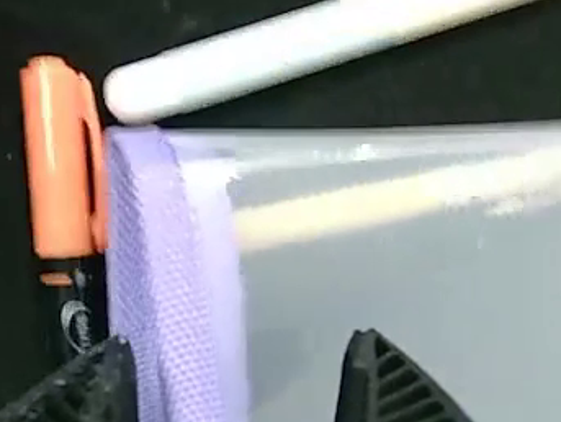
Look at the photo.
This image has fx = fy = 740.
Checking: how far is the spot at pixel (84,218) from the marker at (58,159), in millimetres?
14 mm or so.

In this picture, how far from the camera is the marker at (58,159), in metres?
Somewhere near 0.162 m.

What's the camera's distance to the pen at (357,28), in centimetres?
I'd say 18.9 cm.

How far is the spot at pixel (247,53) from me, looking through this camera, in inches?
I'd say 7.1 in.

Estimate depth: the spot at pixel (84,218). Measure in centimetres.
Its depth is about 16.4 cm.

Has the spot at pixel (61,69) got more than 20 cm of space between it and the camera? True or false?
False.

